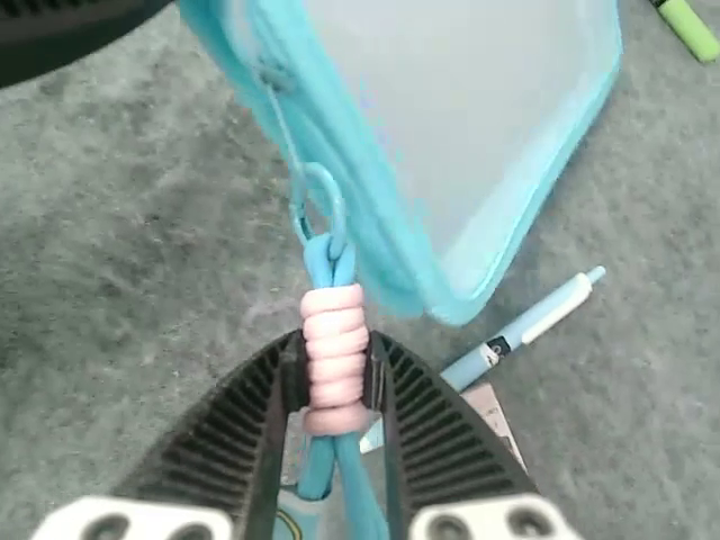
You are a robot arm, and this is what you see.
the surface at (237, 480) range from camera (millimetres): 83
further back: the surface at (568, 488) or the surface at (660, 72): surface at (660, 72)
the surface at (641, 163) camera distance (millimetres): 270
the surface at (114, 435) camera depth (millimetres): 200
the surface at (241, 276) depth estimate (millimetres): 218
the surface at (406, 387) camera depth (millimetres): 110
